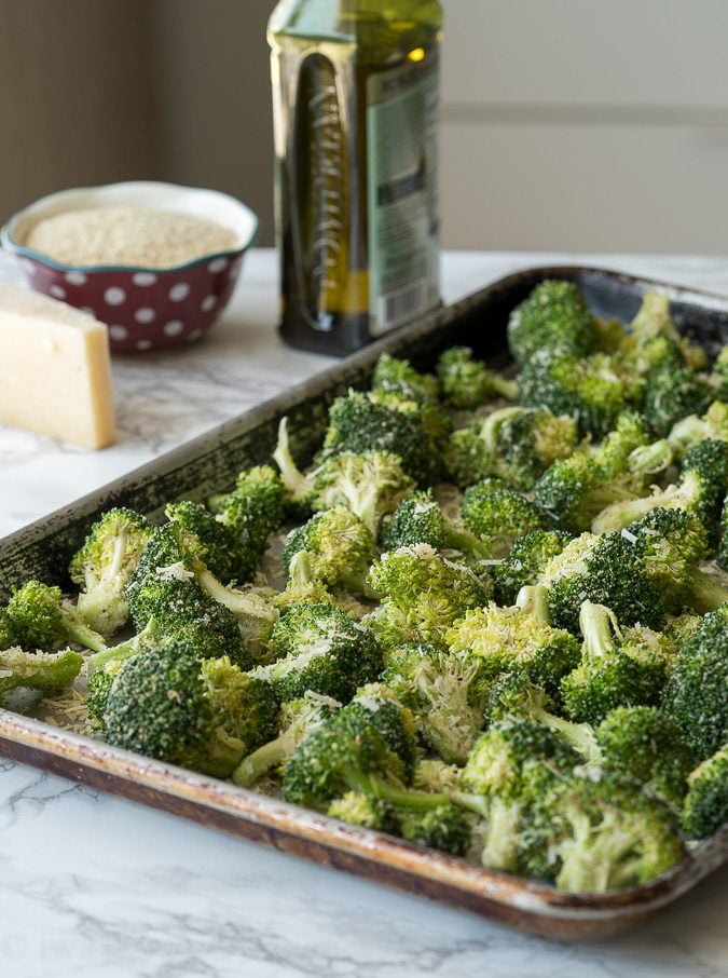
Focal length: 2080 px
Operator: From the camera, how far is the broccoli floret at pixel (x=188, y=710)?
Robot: Maybe 671 millimeters.
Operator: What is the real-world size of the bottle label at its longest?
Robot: Roughly 129 millimeters at its longest.
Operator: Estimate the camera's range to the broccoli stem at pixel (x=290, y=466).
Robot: Its depth is about 860 millimeters.
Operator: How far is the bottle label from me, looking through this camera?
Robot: The bottle label sits about 982 millimeters away.
